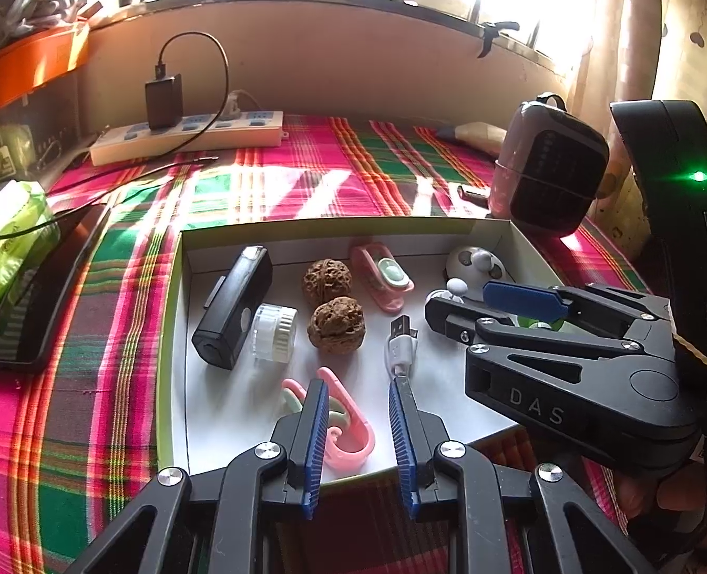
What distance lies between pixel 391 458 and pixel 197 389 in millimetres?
98

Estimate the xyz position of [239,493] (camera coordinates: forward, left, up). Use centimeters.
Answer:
(5.9, 2.6, -4.6)

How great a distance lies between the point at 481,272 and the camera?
0.686ft

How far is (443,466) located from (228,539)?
0.177ft

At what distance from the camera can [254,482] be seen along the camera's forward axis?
6.3cm

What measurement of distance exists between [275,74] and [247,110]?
0.089 meters

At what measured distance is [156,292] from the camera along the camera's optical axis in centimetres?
17.7

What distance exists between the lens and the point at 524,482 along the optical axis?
63mm

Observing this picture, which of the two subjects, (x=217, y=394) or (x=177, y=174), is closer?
(x=217, y=394)

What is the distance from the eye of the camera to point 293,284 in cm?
19.8

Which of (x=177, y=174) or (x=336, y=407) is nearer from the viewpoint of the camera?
(x=336, y=407)

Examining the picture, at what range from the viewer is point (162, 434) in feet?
0.315

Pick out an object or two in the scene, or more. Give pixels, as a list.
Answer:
- plaid cloth [68,447]

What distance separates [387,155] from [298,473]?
37.7 cm

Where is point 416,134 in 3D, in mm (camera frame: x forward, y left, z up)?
(466, -98, 243)

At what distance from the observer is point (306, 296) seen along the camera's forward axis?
0.592 ft

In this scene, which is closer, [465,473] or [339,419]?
[465,473]

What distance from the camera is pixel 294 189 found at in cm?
28.0
